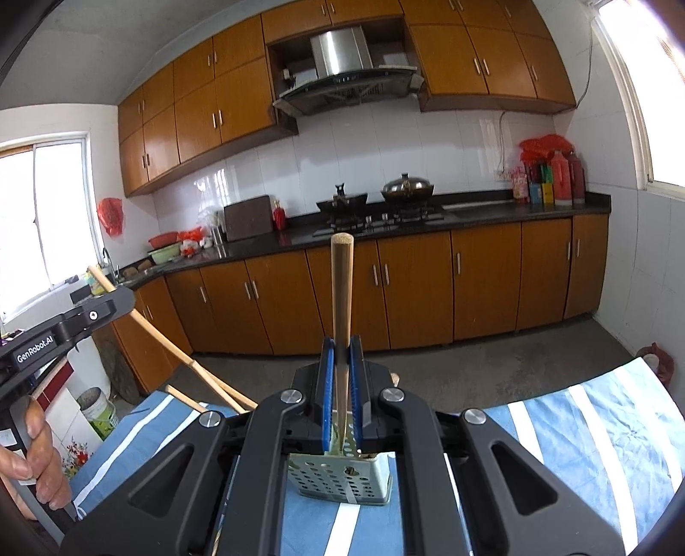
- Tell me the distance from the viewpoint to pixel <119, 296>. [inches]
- 5.2in
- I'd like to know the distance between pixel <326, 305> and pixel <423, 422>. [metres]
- 1.424m
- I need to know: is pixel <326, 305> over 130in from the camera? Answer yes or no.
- No
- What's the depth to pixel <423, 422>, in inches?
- 2.5in
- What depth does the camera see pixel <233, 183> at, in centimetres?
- 190.3cm
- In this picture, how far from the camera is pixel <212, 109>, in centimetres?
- 135.3cm
